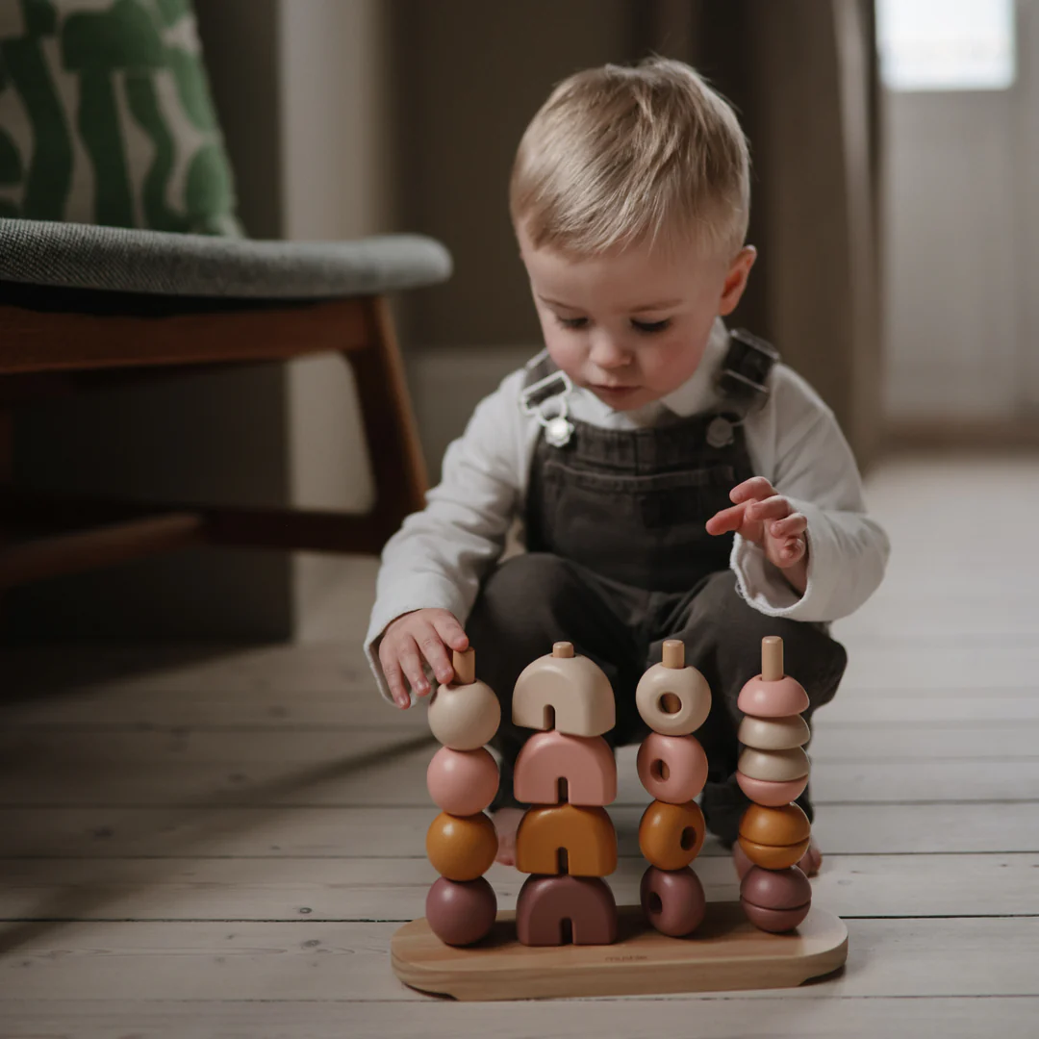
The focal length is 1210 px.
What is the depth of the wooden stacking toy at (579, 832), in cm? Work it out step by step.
Endpoints: (392, 938), (846, 935)
Actual size ~ 23.6 cm
Apparent size = sqrt((846 - 392)**2 + (938 - 935)**2) = 454 px
Distance = focal length * actual size / apparent size = 1210 * 23.6 / 454 = 62.9 cm
